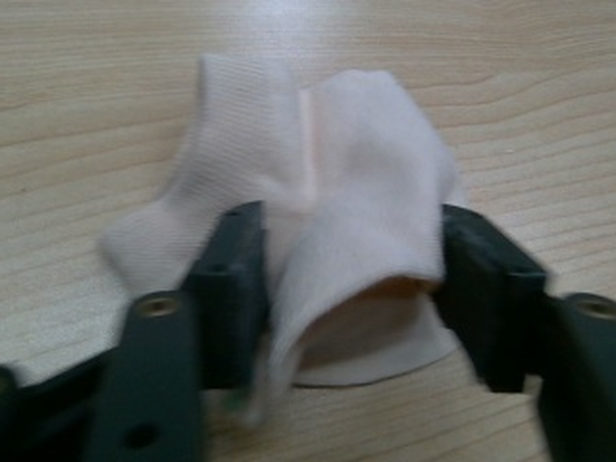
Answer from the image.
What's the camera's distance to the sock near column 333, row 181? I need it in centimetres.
10.0 centimetres.
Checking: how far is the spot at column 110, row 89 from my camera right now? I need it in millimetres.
About 129 millimetres.
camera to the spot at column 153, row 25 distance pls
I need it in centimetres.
It's 14.3 centimetres away.
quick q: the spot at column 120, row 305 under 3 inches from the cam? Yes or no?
no
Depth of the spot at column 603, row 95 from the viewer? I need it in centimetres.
The camera is 16.5 centimetres from the spot at column 603, row 95.
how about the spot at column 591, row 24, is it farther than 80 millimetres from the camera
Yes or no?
yes
